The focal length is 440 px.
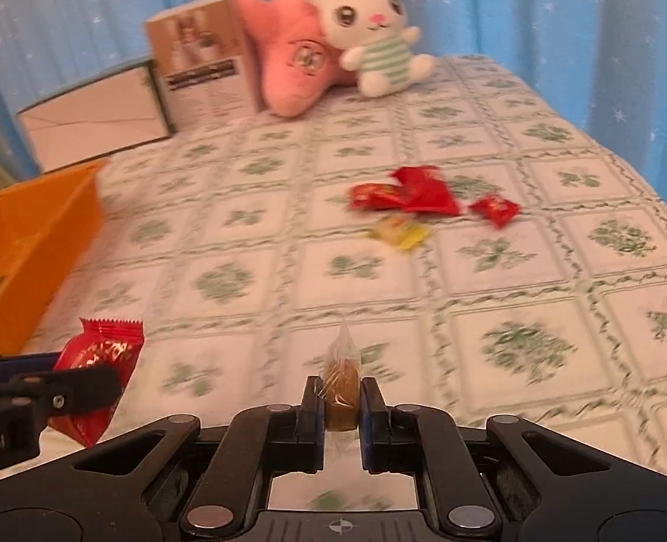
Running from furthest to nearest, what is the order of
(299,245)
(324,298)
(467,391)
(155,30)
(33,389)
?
1. (155,30)
2. (299,245)
3. (324,298)
4. (467,391)
5. (33,389)

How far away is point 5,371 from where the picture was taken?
15.7cm

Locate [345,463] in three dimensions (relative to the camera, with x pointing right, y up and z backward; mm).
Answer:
(6, -93, -204)

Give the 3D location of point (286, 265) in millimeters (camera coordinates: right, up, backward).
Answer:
(-35, 4, -331)

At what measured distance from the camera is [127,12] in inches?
32.08

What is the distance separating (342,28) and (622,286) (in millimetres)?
454

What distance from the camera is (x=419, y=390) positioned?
229 mm

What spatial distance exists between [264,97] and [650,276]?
1.843 feet

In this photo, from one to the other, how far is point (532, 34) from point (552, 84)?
0.11 metres

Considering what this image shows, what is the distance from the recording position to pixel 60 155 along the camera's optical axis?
632mm

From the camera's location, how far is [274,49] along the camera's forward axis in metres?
0.57

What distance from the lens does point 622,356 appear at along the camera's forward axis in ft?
0.69

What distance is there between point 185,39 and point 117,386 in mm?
540

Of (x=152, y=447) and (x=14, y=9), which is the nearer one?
(x=152, y=447)

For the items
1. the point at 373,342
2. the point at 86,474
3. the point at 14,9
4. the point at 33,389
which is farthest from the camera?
the point at 14,9

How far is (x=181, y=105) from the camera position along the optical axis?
60.8cm

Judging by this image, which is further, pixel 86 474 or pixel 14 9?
pixel 14 9

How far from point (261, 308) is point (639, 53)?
789 mm

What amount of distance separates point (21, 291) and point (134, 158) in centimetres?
33.9

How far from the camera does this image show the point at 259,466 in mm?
72

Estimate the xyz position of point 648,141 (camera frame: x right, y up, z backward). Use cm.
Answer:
(61.3, 25.7, -68.5)

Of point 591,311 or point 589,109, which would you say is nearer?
point 591,311

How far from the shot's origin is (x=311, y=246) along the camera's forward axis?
0.34 metres
